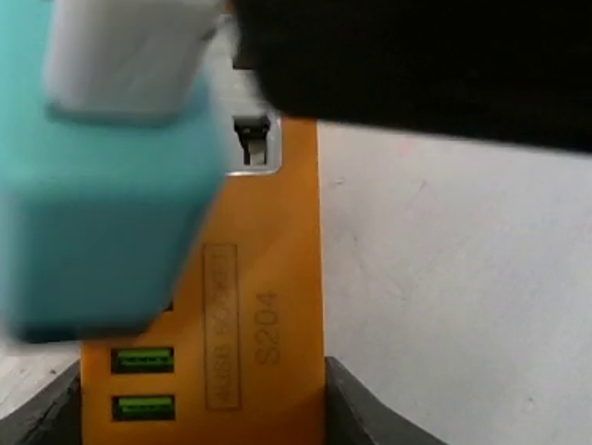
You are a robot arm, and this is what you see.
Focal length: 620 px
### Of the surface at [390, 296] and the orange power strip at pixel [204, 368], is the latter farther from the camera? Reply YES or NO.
NO

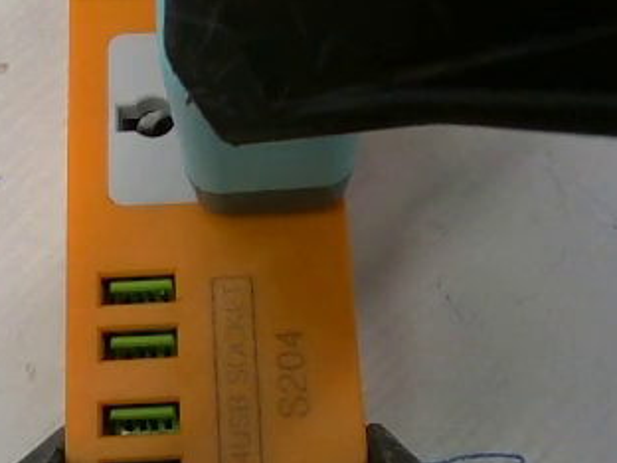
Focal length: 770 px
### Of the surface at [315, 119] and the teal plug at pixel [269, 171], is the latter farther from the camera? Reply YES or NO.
YES

